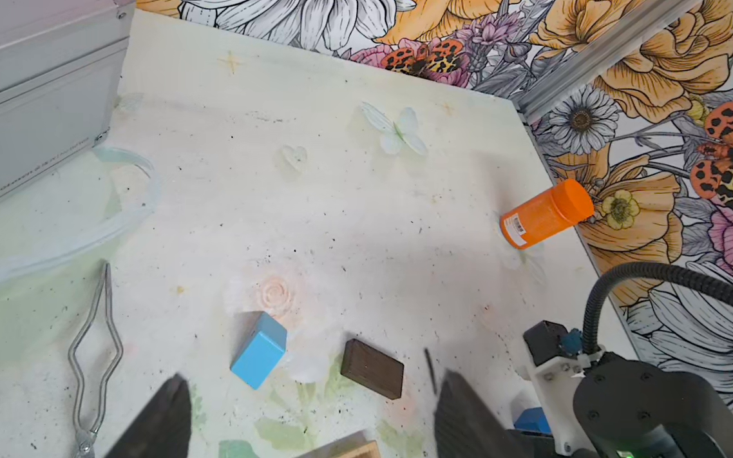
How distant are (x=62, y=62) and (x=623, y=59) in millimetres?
861

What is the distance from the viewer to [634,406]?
0.286 m

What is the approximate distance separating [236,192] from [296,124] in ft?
0.418

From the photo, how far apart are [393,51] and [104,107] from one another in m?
0.452

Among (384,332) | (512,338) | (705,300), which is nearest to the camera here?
(384,332)

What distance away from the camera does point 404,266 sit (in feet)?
1.720

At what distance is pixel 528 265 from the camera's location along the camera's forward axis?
0.662m

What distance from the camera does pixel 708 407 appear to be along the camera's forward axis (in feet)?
0.875

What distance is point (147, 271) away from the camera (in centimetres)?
35.5

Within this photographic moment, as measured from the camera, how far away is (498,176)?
0.715m

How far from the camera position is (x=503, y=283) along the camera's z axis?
61.6 cm

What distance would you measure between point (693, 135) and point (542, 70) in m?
0.248

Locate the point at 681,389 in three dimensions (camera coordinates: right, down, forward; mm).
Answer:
(170, 78, 277)

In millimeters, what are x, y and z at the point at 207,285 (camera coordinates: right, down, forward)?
(-142, 45, 380)

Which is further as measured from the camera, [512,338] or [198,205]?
[512,338]

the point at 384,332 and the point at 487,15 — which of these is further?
the point at 487,15

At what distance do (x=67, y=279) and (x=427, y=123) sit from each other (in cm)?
51.2

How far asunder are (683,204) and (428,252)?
0.464m

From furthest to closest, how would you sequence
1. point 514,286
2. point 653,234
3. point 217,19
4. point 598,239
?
point 598,239, point 653,234, point 514,286, point 217,19

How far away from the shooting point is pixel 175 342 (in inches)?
13.78

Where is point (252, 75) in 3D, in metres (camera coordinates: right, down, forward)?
(-0.142, -0.177, 0.503)

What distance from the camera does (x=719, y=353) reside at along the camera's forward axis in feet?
2.410

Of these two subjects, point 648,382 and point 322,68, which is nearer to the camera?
point 648,382
